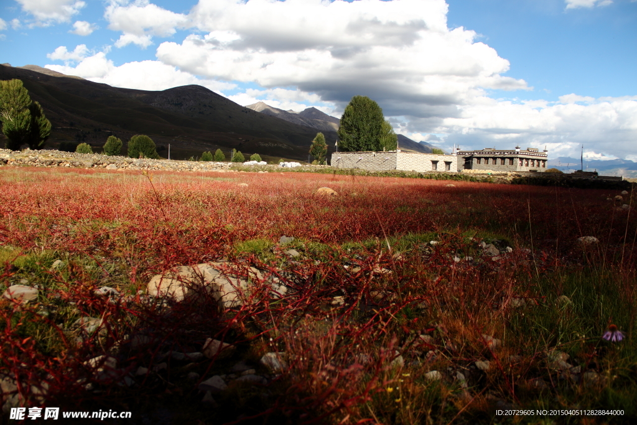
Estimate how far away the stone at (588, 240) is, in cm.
444.5
